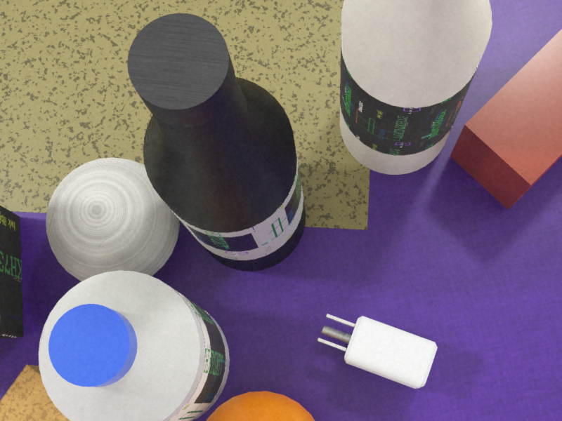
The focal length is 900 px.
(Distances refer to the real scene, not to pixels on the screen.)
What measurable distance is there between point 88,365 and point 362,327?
0.16 meters

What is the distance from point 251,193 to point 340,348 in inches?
5.44

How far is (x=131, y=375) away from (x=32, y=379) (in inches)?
4.92

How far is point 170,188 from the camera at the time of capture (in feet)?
1.11

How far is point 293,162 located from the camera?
35.5 centimetres

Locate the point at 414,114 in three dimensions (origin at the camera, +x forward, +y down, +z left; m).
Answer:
(0.386, -0.041, -0.057)

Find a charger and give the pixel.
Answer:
[384,350]

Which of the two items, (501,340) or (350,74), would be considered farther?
(501,340)

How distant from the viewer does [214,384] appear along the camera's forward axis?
432 mm

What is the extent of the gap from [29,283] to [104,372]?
181mm

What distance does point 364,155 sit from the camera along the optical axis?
472mm

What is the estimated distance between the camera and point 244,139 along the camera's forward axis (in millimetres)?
315

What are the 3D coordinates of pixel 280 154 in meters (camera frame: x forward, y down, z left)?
(0.341, -0.021, 0.000)

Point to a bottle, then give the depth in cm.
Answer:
(131,351), 33.1 cm

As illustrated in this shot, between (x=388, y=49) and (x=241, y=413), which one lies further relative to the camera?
(x=241, y=413)

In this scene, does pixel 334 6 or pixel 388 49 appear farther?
pixel 334 6

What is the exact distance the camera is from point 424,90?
0.36 meters

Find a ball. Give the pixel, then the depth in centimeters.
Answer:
(109, 220), 42.6 centimeters

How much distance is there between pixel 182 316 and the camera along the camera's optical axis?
370 millimetres

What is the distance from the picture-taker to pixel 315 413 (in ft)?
1.53
